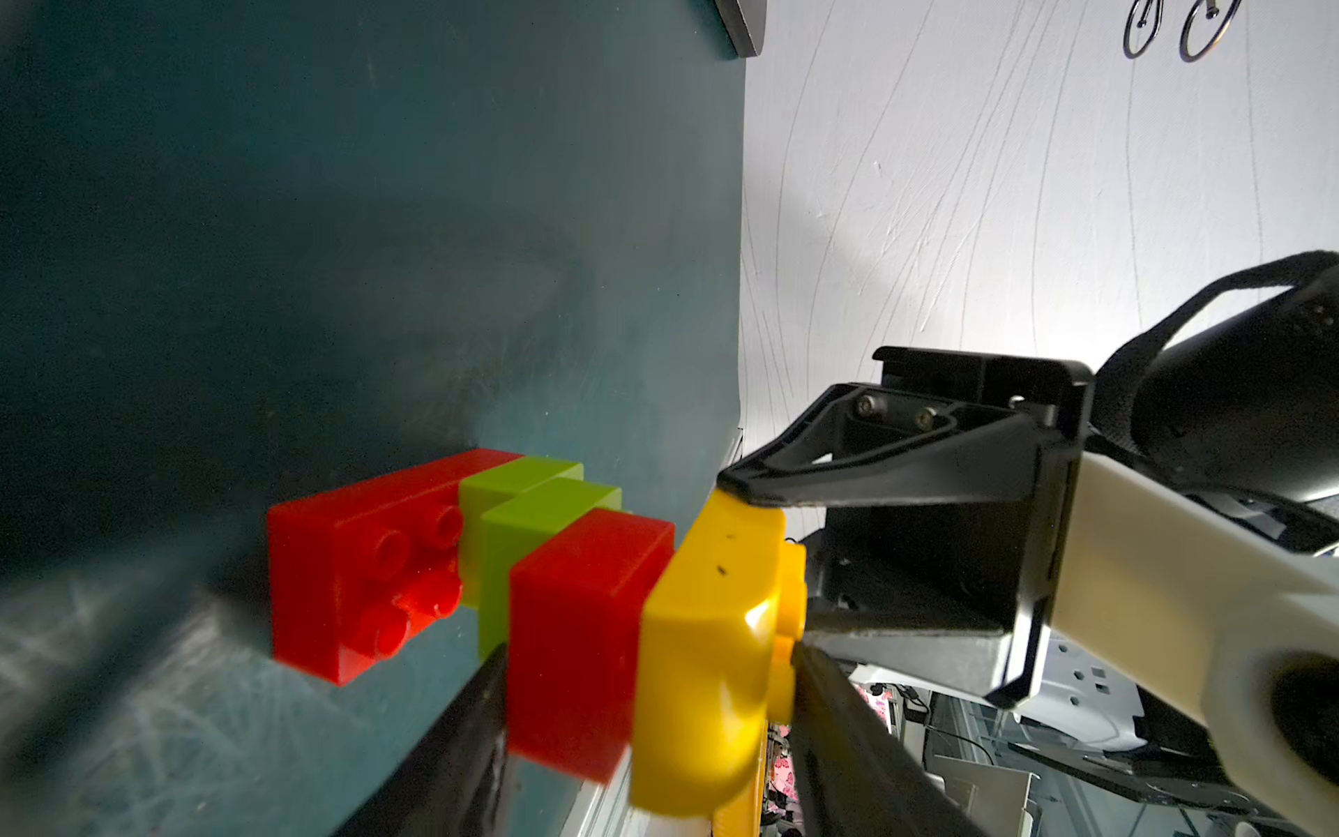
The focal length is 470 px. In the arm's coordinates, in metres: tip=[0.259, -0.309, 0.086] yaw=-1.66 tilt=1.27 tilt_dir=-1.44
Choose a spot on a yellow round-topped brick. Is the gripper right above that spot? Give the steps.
Yellow round-topped brick: at (711, 651)
Where the gripper would land: (464, 619)
Error right in the image ~ -0.018 m, after correcting for the viewing angle (in raw pixels, the point is right of the landing spot)
Error up in the image ~ 0.022 m, after correcting for the viewing angle (in raw pixels, the point is below the landing spot)
Image right, in the arm's axes = (cos(yaw), sin(yaw)) = (cos(-1.66), sin(-1.66)) = (-0.089, -0.996)
Image up, in the arm's axes = (-sin(yaw), cos(yaw)) = (0.996, -0.089)
Move = error right * image right + error up * image up = -0.018 * (-0.089, -0.996) + 0.022 * (0.996, -0.089) = (0.024, 0.016) m
New position = tip + move = (0.259, -0.309) + (0.024, 0.016) = (0.283, -0.293) m
Length of the move = sqrt(0.024**2 + 0.016**2) = 0.029 m
Lined up (within 0.02 m)? 0.029 >= 0.02, so no
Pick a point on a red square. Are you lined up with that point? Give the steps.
Red square: at (579, 624)
Where the gripper would land: (464, 619)
Error right in the image ~ -0.022 m, after correcting for the viewing angle (in raw pixels, the point is right of the landing spot)
Error up in the image ~ 0.025 m
Image right, in the arm's axes = (cos(yaw), sin(yaw)) = (cos(-1.66), sin(-1.66)) = (-0.089, -0.996)
Image up, in the arm's axes = (-sin(yaw), cos(yaw)) = (0.996, -0.089)
Move = error right * image right + error up * image up = -0.022 * (-0.089, -0.996) + 0.025 * (0.996, -0.089) = (0.027, 0.020) m
New position = tip + move = (0.259, -0.309) + (0.027, 0.020) = (0.286, -0.289) m
Length of the move = sqrt(0.027**2 + 0.020**2) = 0.034 m
Lined up (within 0.02 m)? 0.034 >= 0.02, so no
